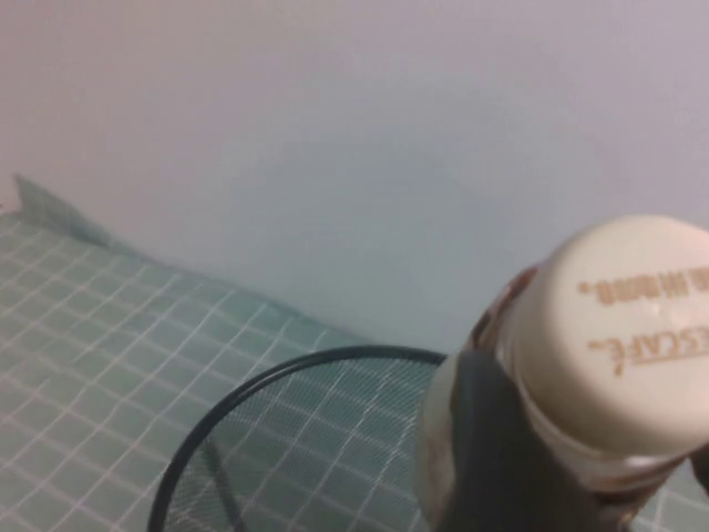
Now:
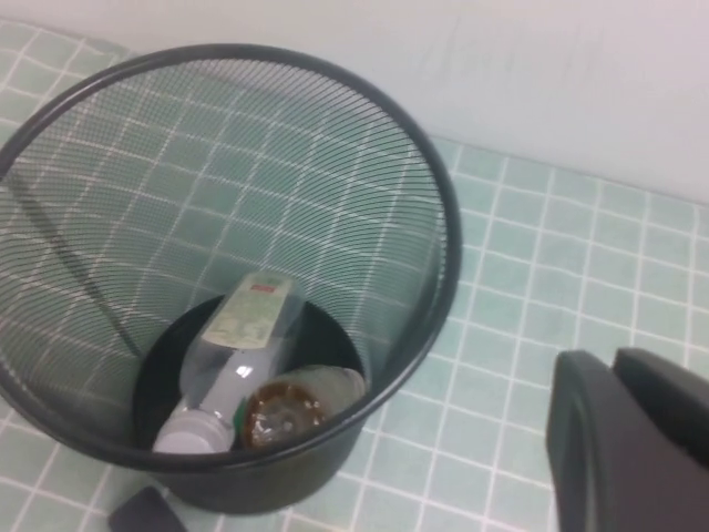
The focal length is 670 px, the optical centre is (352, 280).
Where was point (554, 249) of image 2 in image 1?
out of view
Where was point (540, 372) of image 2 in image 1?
out of view
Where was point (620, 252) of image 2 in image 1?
out of view
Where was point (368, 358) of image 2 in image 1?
out of view
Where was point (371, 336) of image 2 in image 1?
out of view
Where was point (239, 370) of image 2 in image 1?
out of view
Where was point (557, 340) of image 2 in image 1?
out of view
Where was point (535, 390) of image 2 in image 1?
out of view
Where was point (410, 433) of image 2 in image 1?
out of view
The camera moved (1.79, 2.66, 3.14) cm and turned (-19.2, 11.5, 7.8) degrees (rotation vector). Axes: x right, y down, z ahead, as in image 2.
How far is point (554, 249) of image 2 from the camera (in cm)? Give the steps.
Match in image 1: out of view, so can't triangulate
Estimated depth ~ 64.5 cm
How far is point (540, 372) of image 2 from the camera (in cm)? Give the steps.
Match in image 1: out of view, so can't triangulate
Estimated depth ~ 58.1 cm
